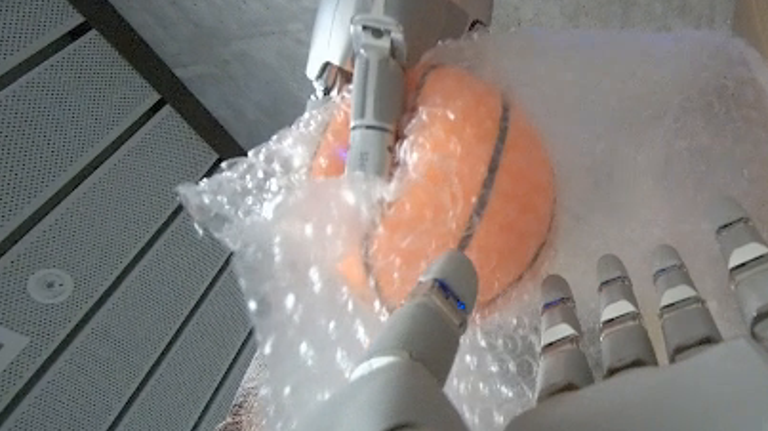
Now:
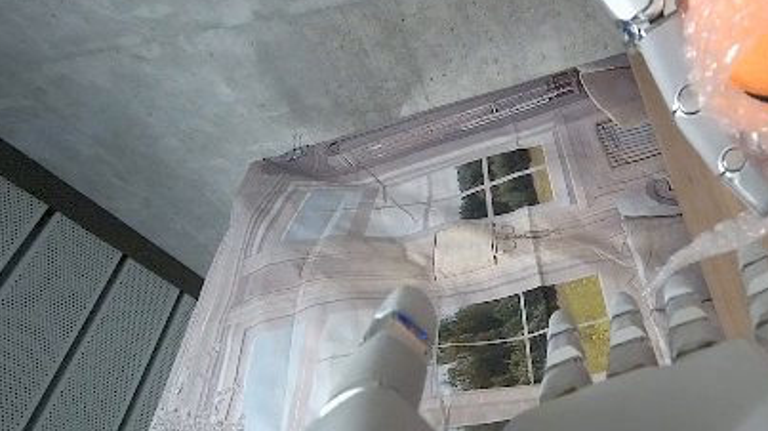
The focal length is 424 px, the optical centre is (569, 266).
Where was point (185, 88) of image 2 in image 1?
hidden
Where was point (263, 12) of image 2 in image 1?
hidden
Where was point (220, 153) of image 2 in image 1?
hidden
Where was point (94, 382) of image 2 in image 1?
[228, 307]
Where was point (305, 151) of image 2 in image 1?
hidden
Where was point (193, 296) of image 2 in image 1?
hidden
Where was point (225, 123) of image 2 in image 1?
hidden
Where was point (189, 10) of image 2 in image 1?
hidden
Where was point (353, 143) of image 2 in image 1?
hidden
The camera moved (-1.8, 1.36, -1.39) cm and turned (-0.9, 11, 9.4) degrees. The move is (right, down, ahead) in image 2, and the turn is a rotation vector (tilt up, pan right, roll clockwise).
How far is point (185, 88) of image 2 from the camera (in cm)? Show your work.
In image 1: hidden, so can't triangulate
Depth by eye ≈ 101.8 cm
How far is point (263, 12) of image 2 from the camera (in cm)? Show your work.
In image 1: hidden, so can't triangulate
Depth by eye ≈ 92.8 cm
